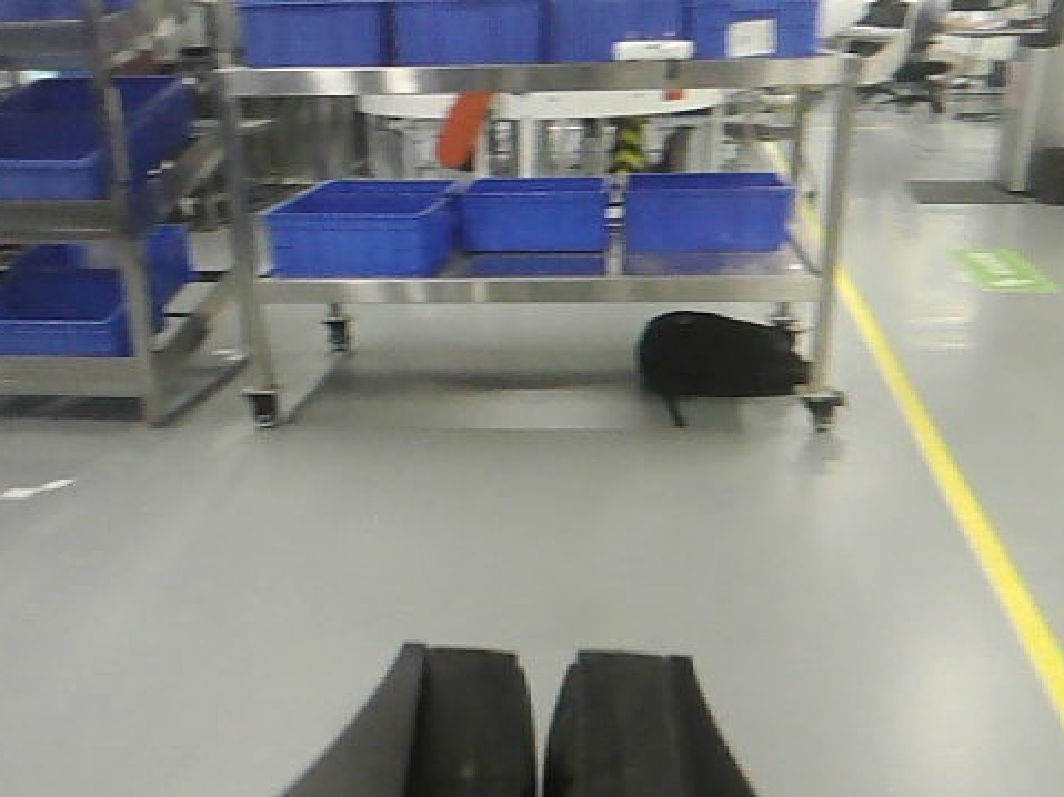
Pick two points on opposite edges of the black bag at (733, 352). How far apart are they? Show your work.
True span ~ 42.4 cm
Edges: (638, 378), (790, 337)
Apparent span = sqrt((790 - 638)**2 + (378 - 337)**2) = 157 px
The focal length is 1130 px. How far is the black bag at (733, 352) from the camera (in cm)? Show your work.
Depth = focal length * true span / apparent span = 1130 * 42.4 / 157 = 305.2 cm
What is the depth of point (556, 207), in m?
3.000
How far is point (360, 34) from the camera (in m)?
2.580
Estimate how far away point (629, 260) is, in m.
2.897
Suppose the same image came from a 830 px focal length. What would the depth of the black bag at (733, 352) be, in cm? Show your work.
Depth = focal length * true span / apparent span = 830 * 42.4 / 157 = 224.2 cm
